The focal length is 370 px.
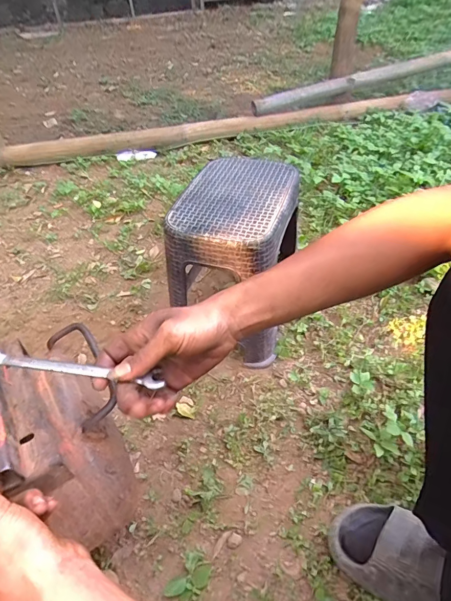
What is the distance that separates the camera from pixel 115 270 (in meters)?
0.961

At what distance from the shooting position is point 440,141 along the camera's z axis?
1.049m

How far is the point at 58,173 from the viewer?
1299 mm

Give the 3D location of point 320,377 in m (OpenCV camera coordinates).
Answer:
(0.184, 0.150, 0.724)

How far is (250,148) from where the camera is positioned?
139.0 cm

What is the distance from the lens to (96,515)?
0.387 m

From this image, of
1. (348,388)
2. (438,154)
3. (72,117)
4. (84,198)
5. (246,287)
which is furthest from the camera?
(72,117)

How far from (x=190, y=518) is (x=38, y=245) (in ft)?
2.687

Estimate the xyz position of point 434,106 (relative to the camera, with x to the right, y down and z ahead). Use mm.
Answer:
(645, -598, 1150)

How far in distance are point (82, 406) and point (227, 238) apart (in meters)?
0.320

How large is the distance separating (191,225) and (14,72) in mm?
2019

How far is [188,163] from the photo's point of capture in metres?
1.355

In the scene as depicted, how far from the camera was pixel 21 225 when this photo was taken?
1.108 meters

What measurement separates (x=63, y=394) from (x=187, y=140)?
126.7 cm

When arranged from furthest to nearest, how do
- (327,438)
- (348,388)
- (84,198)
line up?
(84,198), (348,388), (327,438)

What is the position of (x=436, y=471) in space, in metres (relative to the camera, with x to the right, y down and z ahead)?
(0.227, 0.184, 0.400)

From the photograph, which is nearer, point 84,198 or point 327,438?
point 327,438

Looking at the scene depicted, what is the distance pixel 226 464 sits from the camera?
2.052 feet

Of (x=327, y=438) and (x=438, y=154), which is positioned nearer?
(x=327, y=438)

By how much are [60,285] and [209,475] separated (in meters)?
0.587

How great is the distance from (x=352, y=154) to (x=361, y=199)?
0.267 meters

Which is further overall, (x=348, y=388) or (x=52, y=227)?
(x=52, y=227)

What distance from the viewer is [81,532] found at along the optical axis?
15.13 inches
